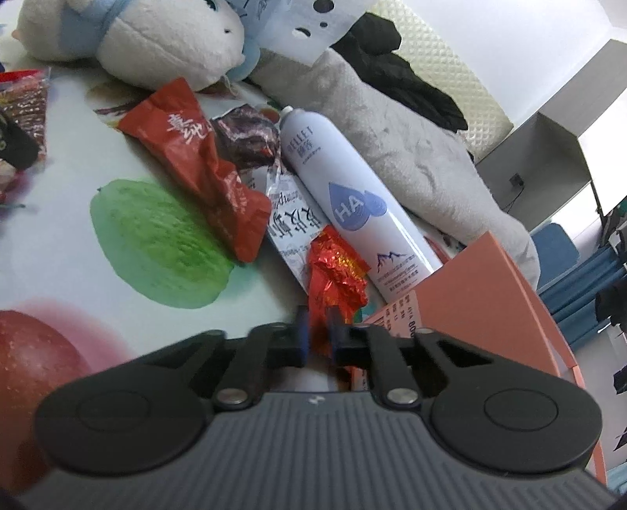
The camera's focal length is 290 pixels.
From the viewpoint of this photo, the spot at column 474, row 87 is 55.4 in away.
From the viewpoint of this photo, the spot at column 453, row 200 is 16.0 in away.
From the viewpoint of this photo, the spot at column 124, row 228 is 5.1 in away.
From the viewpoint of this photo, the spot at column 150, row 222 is 5.6 in away.
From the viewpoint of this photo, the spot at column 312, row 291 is 6.7 in away.
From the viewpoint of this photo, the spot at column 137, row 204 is 5.6 in away.
